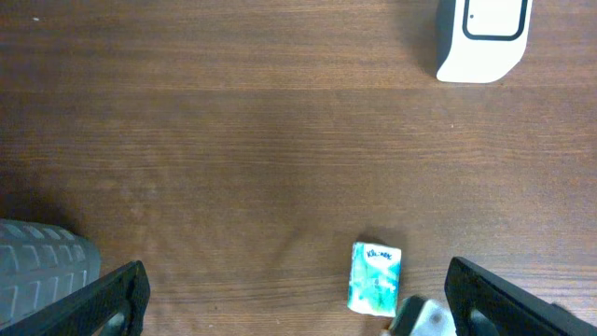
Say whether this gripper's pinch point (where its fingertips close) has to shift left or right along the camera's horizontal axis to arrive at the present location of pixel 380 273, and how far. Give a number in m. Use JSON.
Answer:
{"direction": "right", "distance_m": 0.092}

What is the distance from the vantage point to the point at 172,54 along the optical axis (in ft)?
1.37

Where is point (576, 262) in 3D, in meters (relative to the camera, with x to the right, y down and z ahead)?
(0.348, 0.118, 0.377)

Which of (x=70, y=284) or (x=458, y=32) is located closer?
(x=70, y=284)

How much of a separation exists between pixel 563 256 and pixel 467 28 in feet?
1.01

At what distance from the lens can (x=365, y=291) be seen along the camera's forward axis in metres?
0.34

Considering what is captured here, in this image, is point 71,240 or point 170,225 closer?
point 71,240

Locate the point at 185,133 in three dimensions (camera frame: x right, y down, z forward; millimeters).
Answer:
(-151, -46, 397)

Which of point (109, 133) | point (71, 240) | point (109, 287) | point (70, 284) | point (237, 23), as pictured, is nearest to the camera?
point (109, 287)

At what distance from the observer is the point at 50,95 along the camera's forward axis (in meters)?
0.40

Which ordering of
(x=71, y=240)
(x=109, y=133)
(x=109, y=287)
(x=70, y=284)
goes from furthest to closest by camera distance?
1. (x=109, y=133)
2. (x=71, y=240)
3. (x=70, y=284)
4. (x=109, y=287)

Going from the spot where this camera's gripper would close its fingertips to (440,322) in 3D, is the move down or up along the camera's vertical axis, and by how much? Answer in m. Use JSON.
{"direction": "down", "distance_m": 0.089}

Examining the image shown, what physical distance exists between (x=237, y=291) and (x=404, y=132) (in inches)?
11.56

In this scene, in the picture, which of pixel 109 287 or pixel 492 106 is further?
pixel 492 106

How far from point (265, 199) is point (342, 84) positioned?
0.19 m

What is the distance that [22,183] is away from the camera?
1.248 ft

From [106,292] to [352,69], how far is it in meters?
0.40

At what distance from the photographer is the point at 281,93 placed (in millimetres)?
410

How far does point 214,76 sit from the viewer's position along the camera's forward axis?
412mm

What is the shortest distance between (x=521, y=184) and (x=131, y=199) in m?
0.51

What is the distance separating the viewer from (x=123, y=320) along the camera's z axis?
0.272ft

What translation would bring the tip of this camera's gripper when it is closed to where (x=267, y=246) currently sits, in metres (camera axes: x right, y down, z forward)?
(-0.039, 0.062, 0.278)

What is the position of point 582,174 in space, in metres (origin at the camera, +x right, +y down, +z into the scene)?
(0.375, 0.007, 0.397)

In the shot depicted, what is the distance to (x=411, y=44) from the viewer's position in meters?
0.43

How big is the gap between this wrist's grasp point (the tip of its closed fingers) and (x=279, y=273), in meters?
0.29

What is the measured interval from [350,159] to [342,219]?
0.258ft

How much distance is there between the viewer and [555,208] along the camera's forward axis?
38.8 centimetres
